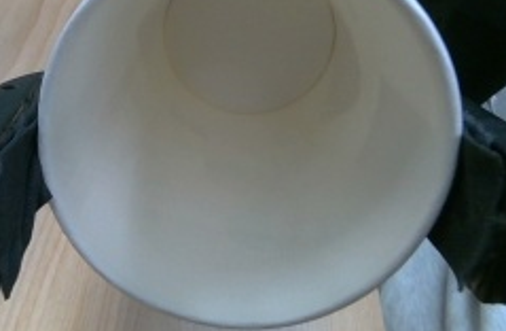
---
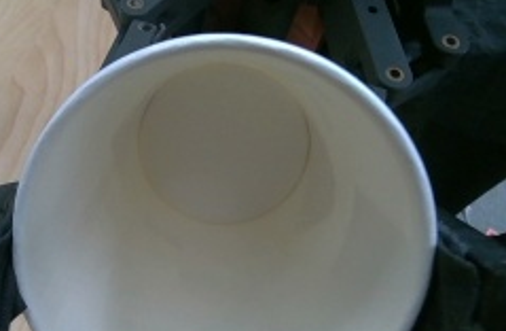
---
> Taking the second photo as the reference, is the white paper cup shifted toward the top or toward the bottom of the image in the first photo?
toward the top
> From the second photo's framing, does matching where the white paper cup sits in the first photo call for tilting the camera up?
no
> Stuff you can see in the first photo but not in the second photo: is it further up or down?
down
